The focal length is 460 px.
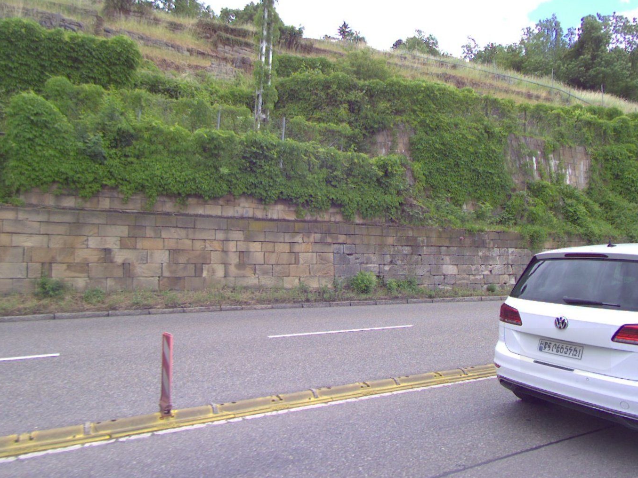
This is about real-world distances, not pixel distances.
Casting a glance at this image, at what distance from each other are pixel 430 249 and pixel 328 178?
387 centimetres

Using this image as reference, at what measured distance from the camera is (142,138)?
10749 millimetres

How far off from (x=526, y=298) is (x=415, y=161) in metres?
13.5

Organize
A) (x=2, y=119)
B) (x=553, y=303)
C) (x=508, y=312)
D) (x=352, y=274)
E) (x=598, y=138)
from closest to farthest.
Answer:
(x=553, y=303) → (x=508, y=312) → (x=2, y=119) → (x=352, y=274) → (x=598, y=138)

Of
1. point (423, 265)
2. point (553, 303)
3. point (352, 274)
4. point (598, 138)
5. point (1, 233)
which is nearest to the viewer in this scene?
point (553, 303)

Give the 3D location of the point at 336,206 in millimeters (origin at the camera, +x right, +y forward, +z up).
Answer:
(506, 13454, 890)

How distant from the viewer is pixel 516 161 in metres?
18.5

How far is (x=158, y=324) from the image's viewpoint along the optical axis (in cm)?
814

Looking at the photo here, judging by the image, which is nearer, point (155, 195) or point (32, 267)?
point (32, 267)

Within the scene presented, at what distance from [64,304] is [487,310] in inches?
331

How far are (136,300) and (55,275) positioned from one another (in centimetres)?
165

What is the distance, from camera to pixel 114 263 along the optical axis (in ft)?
32.7

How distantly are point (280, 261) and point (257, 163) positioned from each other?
2535 millimetres

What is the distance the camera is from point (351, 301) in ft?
39.4

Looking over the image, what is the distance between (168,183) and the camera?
1087cm

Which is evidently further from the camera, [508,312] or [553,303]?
[508,312]

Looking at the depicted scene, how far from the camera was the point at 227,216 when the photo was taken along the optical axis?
11401mm

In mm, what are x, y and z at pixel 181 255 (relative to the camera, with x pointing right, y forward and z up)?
(-3213, 10781, -381)

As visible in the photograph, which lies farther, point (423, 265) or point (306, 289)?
point (423, 265)

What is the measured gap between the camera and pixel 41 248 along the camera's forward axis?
9307mm

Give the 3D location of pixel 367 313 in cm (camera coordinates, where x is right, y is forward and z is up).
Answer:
(104, 996, -154)

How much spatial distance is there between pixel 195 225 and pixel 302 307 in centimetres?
314

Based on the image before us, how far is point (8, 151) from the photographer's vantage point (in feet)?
30.7
